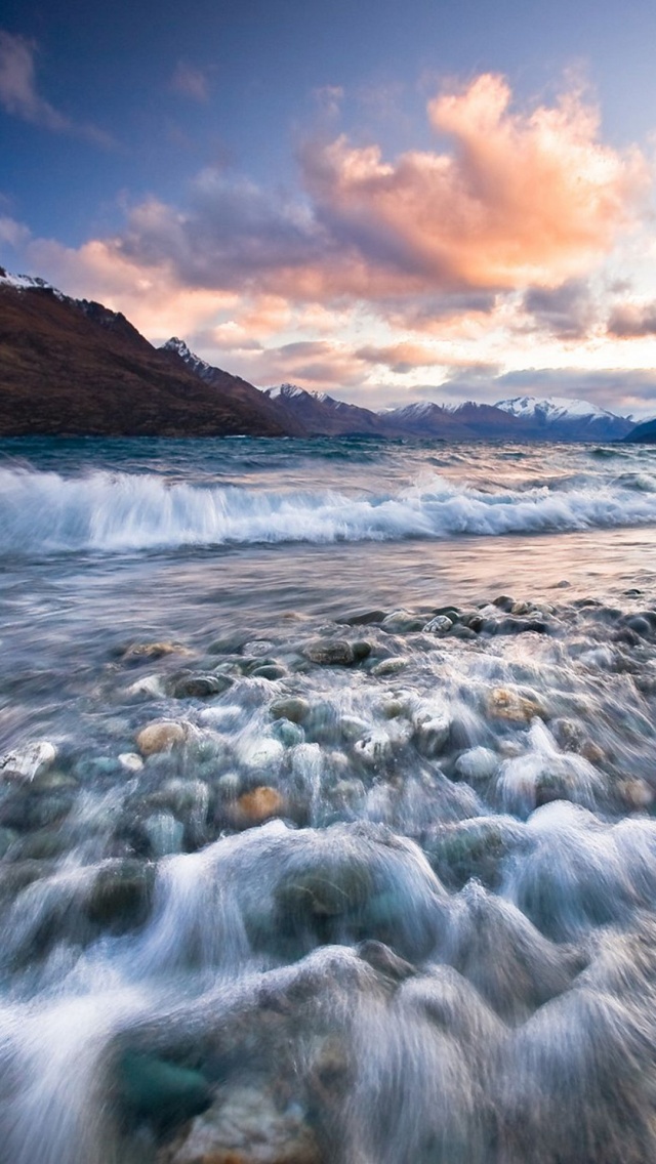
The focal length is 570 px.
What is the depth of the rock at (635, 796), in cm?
228.7
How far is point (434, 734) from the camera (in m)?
2.701
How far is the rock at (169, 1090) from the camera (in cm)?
121.6
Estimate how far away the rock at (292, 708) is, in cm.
285.4
